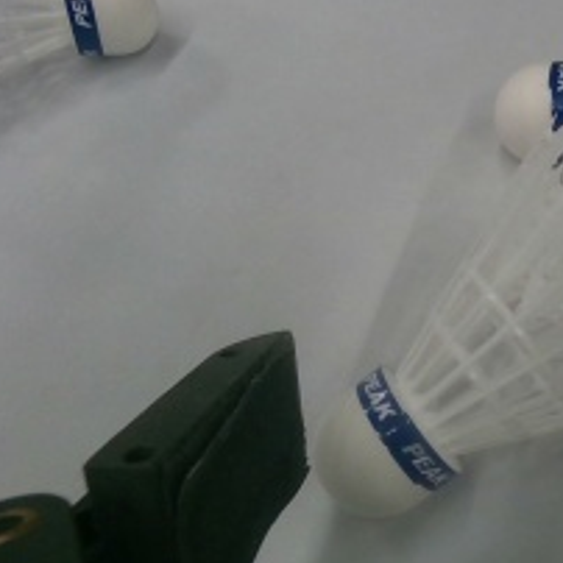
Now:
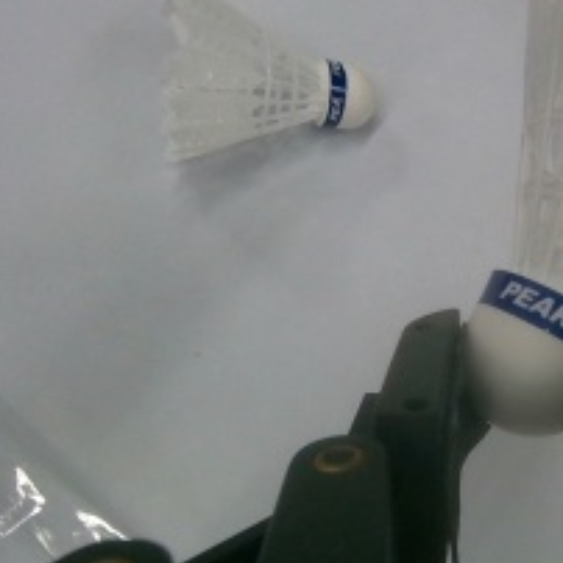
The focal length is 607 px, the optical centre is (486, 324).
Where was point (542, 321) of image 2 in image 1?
moved
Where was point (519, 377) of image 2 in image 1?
moved
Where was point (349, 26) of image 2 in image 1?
out of view
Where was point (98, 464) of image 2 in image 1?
out of view
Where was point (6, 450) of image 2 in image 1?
out of view
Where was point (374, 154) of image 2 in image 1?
[178, 78]
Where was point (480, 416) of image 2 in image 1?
on the gripper
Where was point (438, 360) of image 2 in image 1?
on the gripper
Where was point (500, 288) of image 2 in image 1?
moved
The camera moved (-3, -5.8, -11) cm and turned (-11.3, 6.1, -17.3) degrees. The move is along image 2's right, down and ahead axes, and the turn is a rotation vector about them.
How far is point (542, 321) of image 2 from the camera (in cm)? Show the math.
Same point in image 1: it moved, so can't triangulate
Estimated depth ≈ 9.5 cm
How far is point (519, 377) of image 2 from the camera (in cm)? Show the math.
Same point in image 1: it moved, so can't triangulate
Estimated depth ≈ 9.6 cm
